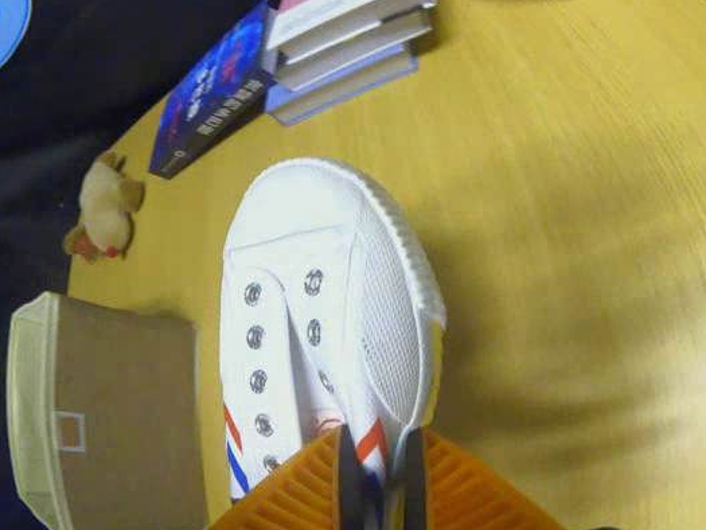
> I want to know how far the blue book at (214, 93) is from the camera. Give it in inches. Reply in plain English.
The range from the camera to the blue book at (214, 93) is 18.7 in.
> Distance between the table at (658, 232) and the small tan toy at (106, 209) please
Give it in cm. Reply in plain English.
The direct distance between the table at (658, 232) and the small tan toy at (106, 209) works out to 71.5 cm.
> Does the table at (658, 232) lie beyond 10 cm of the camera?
yes
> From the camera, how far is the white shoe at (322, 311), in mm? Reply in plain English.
Seen from the camera, the white shoe at (322, 311) lies at a depth of 149 mm.
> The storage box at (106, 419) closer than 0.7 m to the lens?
yes
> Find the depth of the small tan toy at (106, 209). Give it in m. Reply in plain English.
From where the picture was taken, the small tan toy at (106, 209) is about 0.629 m away.
